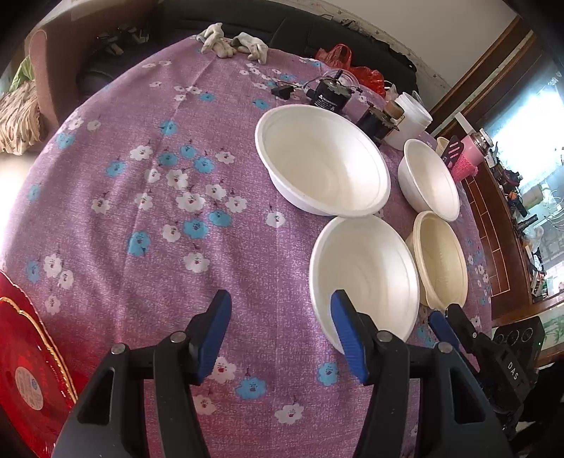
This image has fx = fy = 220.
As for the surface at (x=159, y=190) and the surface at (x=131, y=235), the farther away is the surface at (x=159, y=190).
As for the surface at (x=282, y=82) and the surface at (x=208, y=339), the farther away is the surface at (x=282, y=82).
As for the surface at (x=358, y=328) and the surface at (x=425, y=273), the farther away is the surface at (x=425, y=273).
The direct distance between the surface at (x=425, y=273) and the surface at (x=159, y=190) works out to eleven inches.
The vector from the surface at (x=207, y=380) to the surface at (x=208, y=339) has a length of four inches.
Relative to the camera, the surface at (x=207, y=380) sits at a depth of five inches.
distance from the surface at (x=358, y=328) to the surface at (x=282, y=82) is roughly seventeen inches
